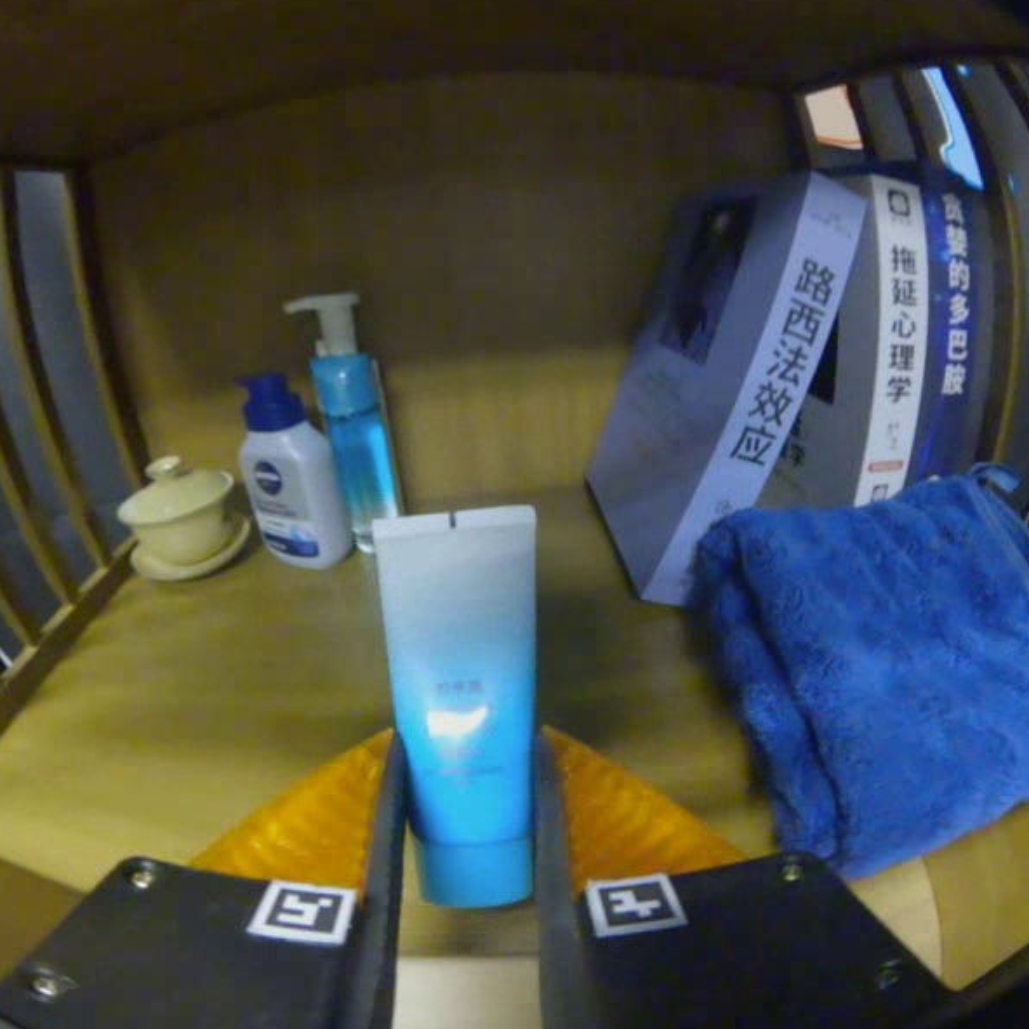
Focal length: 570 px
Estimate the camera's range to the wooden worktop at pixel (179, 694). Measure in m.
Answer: Around 0.247 m.
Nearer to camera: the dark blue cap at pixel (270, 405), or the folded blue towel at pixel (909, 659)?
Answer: the folded blue towel
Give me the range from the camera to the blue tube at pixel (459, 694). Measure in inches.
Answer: Roughly 4.9 in.
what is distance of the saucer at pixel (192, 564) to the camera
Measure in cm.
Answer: I'd say 33.6 cm.
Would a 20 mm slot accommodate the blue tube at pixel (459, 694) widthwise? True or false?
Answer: false
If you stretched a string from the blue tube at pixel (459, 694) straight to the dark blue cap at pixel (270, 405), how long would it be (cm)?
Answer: That's roughly 23.5 cm.
